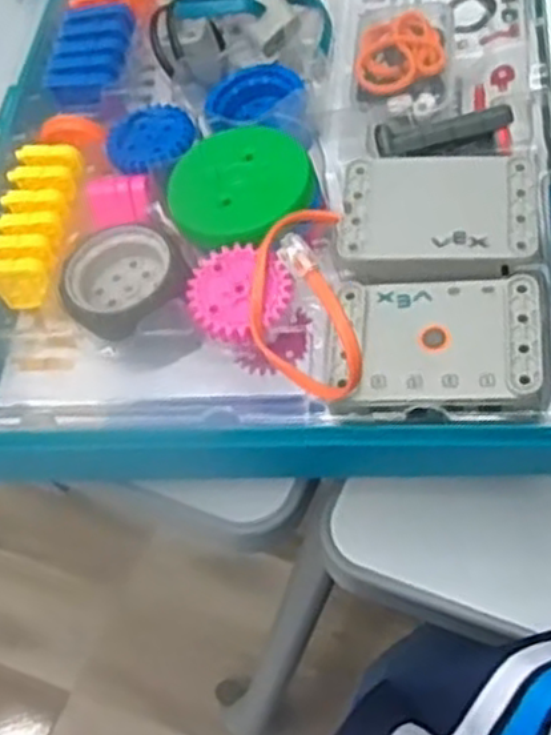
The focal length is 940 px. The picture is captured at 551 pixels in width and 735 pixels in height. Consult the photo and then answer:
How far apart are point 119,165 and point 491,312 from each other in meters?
0.184

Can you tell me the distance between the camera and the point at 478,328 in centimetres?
32.9

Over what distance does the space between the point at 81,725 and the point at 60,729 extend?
0.066 feet

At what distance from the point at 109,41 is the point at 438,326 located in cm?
23.4

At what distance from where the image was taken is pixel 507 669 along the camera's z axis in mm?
278

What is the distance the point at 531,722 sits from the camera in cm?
26.5

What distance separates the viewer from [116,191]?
40.7cm

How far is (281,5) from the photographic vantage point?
1.431 feet

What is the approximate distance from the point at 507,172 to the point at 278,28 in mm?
143

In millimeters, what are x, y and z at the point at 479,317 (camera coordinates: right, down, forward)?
(74, -18, 331)

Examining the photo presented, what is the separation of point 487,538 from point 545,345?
3.66 inches

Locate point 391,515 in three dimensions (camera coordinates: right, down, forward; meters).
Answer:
(0.049, 0.060, 0.379)

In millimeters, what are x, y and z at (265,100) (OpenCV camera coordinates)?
(-3, -126, 444)

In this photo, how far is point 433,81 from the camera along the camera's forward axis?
0.408 m

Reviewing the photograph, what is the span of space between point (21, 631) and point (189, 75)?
726 mm

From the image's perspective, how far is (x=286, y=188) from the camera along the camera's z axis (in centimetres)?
38.2

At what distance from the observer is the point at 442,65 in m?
0.404

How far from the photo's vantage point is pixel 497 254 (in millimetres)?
341
